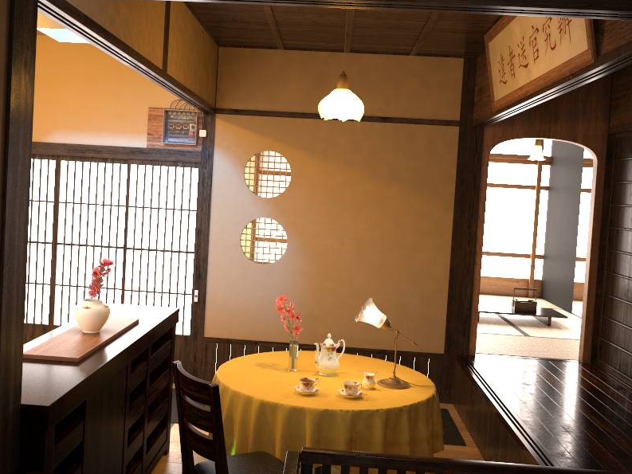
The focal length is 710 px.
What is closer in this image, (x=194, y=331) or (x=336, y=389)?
(x=336, y=389)

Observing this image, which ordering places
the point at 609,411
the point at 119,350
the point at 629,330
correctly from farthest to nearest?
the point at 629,330 → the point at 609,411 → the point at 119,350

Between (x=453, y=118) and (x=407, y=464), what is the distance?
4.31 meters

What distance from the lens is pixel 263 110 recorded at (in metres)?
6.21

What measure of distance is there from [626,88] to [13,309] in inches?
203

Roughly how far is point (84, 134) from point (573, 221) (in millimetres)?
6217

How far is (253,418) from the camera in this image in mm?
3734

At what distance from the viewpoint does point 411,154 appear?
20.4ft

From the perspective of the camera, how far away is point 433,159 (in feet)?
20.4

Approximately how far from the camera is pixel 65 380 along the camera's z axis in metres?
2.88

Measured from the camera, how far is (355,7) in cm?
241

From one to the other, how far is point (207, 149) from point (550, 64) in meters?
3.25

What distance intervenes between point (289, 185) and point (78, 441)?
364cm

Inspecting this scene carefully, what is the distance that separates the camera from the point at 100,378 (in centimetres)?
312

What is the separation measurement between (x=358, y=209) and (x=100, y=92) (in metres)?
2.54

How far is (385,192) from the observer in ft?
20.4

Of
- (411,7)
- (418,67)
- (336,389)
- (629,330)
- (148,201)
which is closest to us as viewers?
(411,7)

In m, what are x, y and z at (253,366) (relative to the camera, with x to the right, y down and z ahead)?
(-0.39, 0.81, 4.40)

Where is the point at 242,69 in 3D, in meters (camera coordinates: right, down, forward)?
(-0.65, -1.48, 6.19)

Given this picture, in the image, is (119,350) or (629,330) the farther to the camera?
(629,330)

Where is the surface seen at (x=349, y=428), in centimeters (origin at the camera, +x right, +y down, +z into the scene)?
(17, 97, 364)

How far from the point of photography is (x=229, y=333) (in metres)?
6.34
